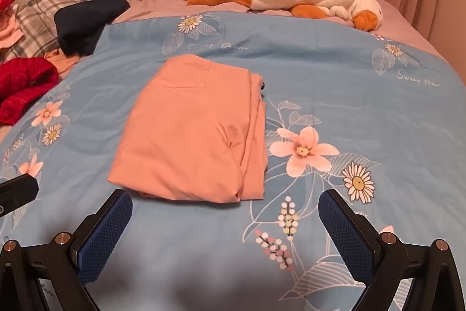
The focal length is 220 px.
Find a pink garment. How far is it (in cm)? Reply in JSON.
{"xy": [192, 140], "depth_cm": 28.0}
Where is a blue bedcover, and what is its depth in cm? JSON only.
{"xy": [246, 274], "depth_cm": 20.8}
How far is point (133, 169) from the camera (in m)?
0.26
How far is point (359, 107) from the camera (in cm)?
40.1
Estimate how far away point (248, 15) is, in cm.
56.0
